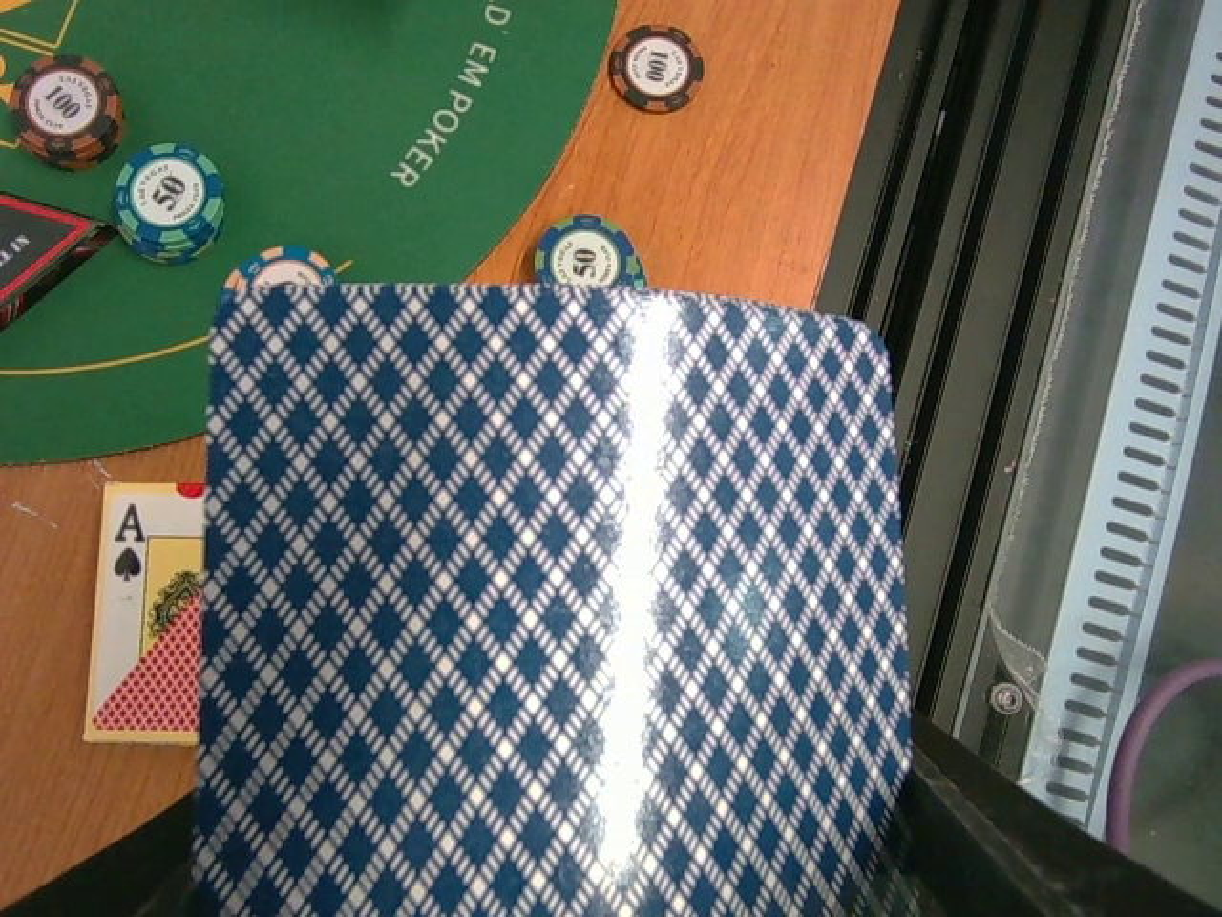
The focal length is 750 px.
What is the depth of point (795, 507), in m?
0.07
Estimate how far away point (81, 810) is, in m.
0.27
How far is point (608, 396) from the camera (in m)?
0.06
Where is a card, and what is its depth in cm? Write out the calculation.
Location: (149, 553)
Opposite edges: (140, 743), (149, 483)
Apparent span = sqrt((149 - 140)^2 + (743 - 483)^2) = 260 px
Physical span ≈ 9.2 cm
Distance = focal length * physical span / apparent span = 750 * 9.2 / 260 = 26.5 cm
